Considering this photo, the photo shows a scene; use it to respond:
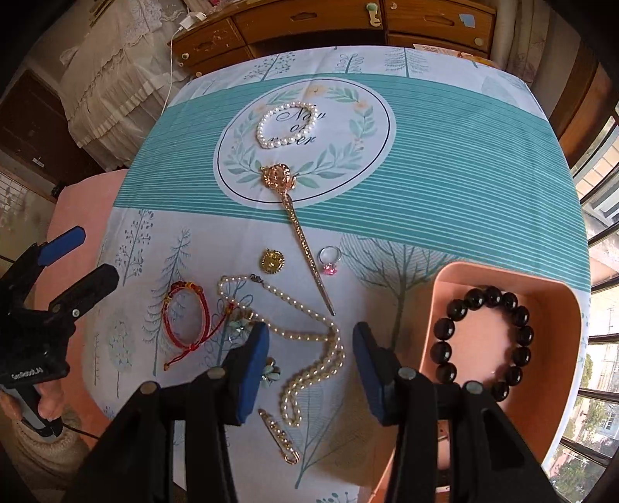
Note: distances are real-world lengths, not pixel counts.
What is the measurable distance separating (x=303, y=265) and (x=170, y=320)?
14.8cm

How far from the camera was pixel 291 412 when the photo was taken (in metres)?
0.155

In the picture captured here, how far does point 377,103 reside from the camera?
0.672 ft

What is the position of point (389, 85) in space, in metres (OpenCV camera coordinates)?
(0.094, -0.216, 0.209)

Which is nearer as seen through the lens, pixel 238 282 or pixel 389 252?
pixel 389 252

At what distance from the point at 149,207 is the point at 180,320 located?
0.170m

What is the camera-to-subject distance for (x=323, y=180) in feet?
0.641

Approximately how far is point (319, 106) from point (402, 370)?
262 mm

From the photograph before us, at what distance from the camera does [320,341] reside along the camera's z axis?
16.3cm

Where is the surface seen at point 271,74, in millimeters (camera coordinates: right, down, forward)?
(-60, -295, 270)

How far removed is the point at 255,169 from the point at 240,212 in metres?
0.049

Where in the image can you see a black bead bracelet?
(484,341)

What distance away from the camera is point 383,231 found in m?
0.171

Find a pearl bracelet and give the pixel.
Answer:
(286,124)

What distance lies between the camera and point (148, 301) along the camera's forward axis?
0.218 meters

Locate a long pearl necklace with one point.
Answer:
(310, 337)

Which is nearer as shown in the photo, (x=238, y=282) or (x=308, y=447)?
(x=308, y=447)

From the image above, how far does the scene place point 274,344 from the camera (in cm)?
17.2

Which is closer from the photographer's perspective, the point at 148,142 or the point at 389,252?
the point at 389,252

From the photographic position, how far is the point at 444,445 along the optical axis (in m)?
0.116

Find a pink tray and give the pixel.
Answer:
[556,286]
